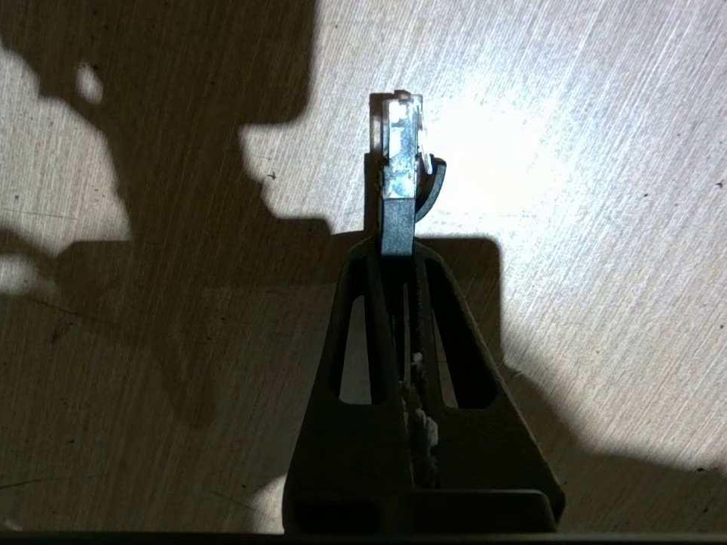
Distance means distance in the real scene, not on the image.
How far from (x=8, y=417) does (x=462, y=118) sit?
157mm

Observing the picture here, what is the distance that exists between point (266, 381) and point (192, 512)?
2.18 inches

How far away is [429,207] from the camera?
0.123 metres

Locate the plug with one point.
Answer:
(402, 140)

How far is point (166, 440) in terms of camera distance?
0.492 feet

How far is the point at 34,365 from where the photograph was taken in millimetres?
140

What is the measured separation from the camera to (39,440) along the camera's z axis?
0.150 metres

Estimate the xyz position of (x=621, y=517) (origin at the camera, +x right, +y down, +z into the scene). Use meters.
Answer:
(0.084, 0.080, 0.161)

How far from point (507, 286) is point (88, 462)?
0.457 ft

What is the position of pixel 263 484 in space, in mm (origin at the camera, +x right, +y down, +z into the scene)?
(-31, 67, 153)

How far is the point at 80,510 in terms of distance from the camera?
15.7cm

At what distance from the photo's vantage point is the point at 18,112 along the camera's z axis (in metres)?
0.116

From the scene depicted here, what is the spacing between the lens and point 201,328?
0.449ft

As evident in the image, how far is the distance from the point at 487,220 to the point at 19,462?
0.161m

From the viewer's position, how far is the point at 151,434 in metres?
0.149
